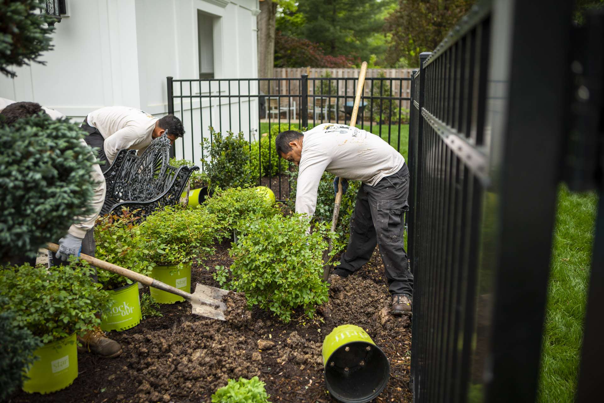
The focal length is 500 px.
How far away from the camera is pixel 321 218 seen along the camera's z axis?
17.5 ft

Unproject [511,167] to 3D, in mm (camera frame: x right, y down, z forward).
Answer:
(306, -49, 733)

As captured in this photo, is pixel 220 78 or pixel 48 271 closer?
pixel 48 271

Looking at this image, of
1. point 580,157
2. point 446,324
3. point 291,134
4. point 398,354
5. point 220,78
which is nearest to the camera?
point 580,157

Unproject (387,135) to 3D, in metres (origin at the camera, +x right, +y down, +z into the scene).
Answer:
(2.35, -1.80, 13.74)

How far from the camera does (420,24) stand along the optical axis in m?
21.7

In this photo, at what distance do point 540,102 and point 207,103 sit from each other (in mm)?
9098

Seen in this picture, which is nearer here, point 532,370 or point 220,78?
point 532,370

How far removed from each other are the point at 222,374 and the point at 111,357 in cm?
79

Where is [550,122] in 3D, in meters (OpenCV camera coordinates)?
(0.36, -0.11, 0.72)

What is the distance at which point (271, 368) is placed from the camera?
309 centimetres

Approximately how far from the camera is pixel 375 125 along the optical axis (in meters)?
16.5

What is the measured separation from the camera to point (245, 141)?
7.00m

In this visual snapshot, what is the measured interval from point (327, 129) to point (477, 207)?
3.26m

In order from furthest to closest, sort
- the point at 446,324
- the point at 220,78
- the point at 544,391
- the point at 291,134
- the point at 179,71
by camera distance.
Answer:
the point at 220,78 > the point at 179,71 > the point at 291,134 > the point at 544,391 > the point at 446,324

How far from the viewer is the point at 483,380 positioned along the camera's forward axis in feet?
2.68

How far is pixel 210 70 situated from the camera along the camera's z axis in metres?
12.9

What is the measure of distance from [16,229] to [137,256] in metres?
2.09

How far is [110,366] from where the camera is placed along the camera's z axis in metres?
3.10

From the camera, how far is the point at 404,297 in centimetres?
402

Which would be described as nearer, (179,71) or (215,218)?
(215,218)

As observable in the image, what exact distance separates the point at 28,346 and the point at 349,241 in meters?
3.18

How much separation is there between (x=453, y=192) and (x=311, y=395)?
1.97 m
